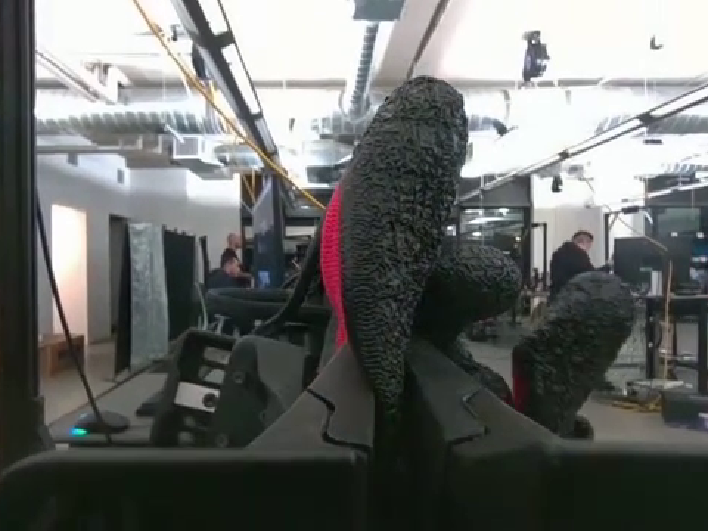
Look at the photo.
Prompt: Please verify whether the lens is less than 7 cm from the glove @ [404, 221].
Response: No

